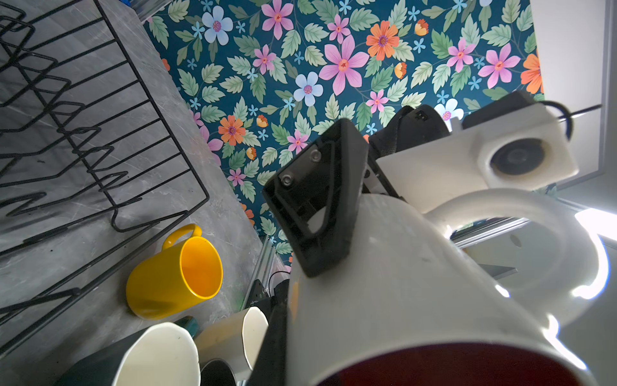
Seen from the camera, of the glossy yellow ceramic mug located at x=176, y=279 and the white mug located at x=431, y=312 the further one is the glossy yellow ceramic mug.
